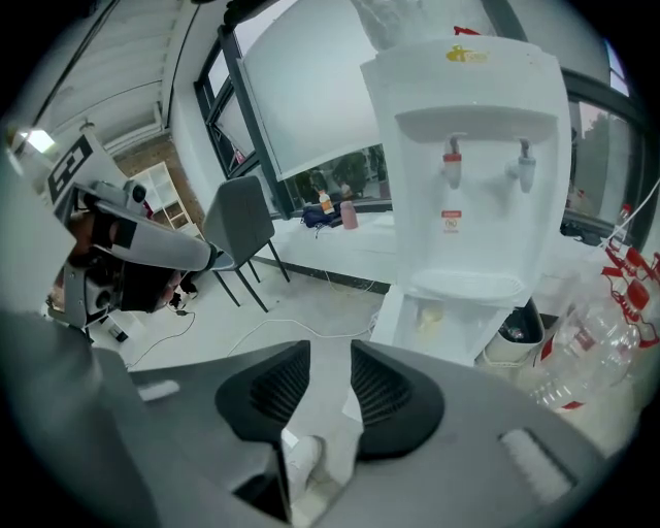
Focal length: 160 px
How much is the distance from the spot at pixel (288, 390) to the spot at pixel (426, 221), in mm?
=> 304 millimeters
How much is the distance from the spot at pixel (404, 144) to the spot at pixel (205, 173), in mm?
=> 2204 millimeters
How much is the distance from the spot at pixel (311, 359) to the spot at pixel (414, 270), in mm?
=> 615 millimeters
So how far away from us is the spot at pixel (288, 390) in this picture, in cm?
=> Roughly 7.9 centimeters from the viewpoint.
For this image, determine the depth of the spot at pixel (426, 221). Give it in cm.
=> It's 25.0 centimeters away.
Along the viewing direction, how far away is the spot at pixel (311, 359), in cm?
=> 65.4 centimeters from the camera.
